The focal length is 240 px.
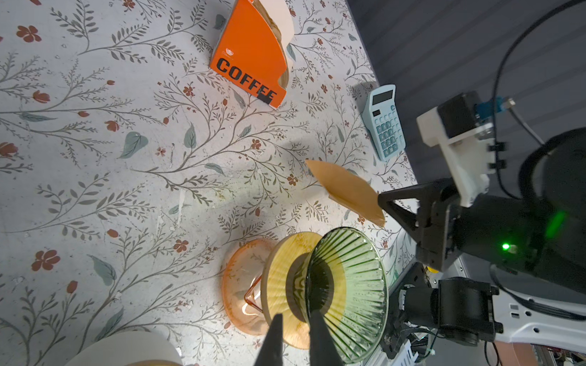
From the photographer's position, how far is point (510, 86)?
491 millimetres

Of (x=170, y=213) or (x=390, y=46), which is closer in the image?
(x=170, y=213)

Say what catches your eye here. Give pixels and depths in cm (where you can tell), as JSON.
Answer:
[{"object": "dripper", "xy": [354, 290], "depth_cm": 23.3}, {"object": "filter", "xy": [343, 188]}]

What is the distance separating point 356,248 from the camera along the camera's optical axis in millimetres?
222

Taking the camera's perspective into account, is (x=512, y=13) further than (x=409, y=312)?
Yes

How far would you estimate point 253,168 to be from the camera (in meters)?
0.342

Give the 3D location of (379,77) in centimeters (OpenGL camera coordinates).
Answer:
(24.4, 27.6, -68.1)

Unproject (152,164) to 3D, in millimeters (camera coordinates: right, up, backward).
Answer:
(-156, 19, -269)

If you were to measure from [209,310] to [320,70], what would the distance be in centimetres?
43.5

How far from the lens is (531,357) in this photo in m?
0.685

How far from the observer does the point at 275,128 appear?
0.383m

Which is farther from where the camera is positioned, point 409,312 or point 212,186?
point 409,312

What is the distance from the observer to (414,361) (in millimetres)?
437

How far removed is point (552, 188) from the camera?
0.134 metres

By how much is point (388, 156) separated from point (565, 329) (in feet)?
1.172

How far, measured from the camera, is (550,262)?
174mm

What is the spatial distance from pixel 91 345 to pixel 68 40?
275 millimetres

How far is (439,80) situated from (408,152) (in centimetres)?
18.2
